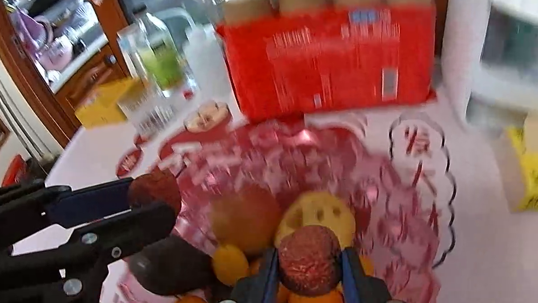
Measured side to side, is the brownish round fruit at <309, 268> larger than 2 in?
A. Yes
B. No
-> B
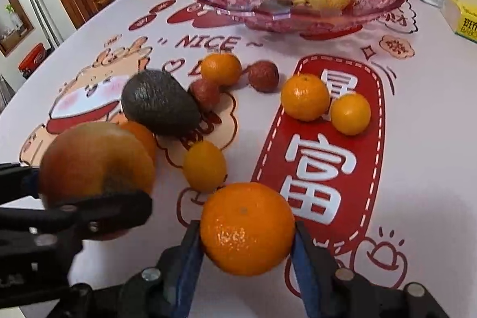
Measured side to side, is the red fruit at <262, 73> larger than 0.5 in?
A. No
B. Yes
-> B
